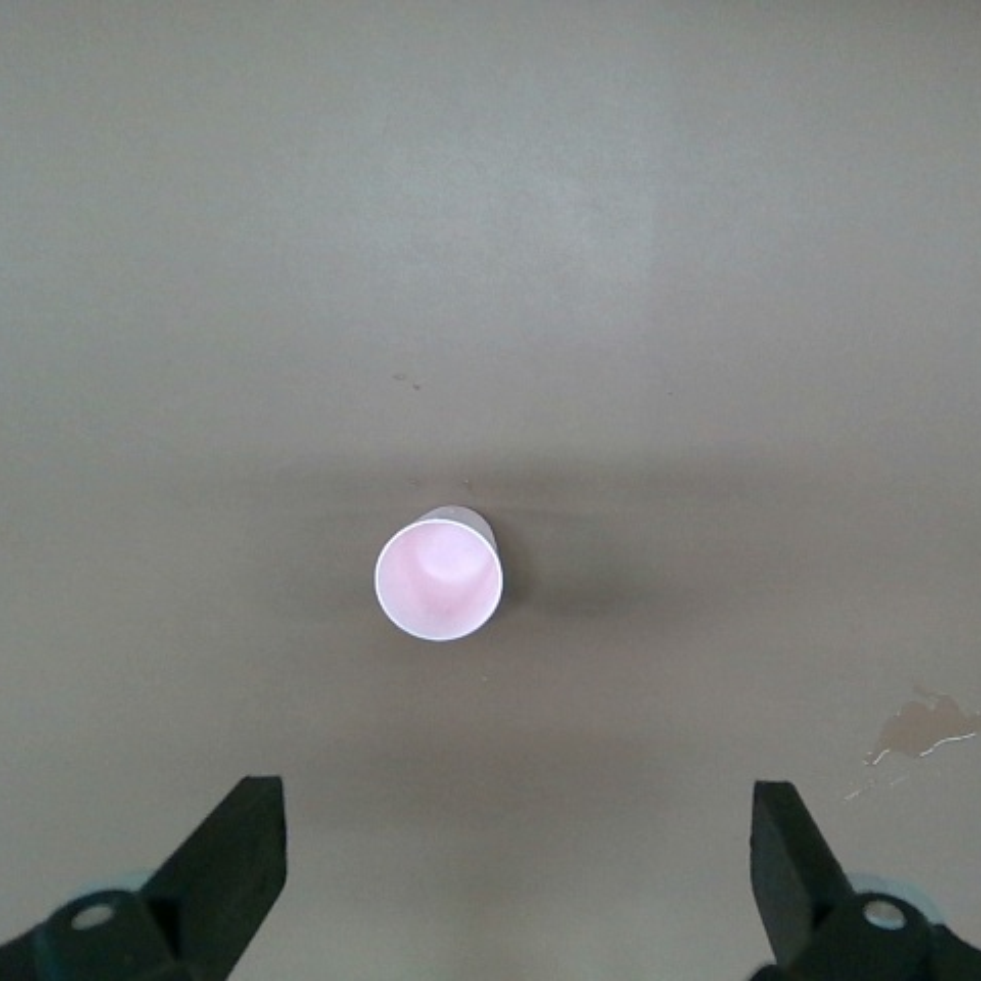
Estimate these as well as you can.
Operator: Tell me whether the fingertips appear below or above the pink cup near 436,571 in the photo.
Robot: Below
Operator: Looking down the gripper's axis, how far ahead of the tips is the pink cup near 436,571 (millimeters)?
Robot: 386 millimeters
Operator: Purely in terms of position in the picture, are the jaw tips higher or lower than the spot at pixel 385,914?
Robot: Higher
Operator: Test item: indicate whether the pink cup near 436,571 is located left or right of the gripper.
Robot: Left
